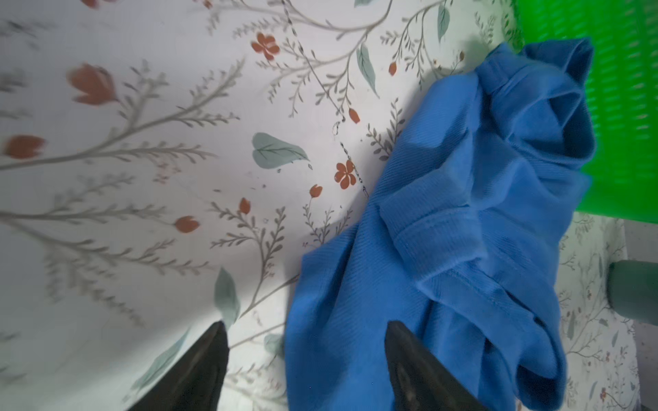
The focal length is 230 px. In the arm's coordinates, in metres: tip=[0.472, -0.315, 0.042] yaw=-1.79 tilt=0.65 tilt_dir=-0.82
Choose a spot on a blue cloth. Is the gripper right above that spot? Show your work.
Blue cloth: at (446, 260)
Spot straight below the gripper: (281, 305)
Gap right in the picture ≈ 0.082 m
Gap up in the picture ≈ 0.023 m
Picture right, in the arm's axes = (cos(yaw), sin(yaw)) = (cos(-1.79), sin(-1.79)) = (-0.217, -0.976)
Picture up, in the arm's axes = (-sin(yaw), cos(yaw)) = (0.976, -0.217)
Move = gap right × picture right + gap up × picture up = 0.082 × (-0.217, -0.976) + 0.023 × (0.976, -0.217) = (0.005, -0.085) m
New position = tip + move = (0.472, -0.315) + (0.005, -0.085) = (0.477, -0.400) m
Length of the move = √(0.005² + (-0.085)²) = 0.085 m
Lined up (within 0.02 m)? 0.085 ≥ 0.02, so no
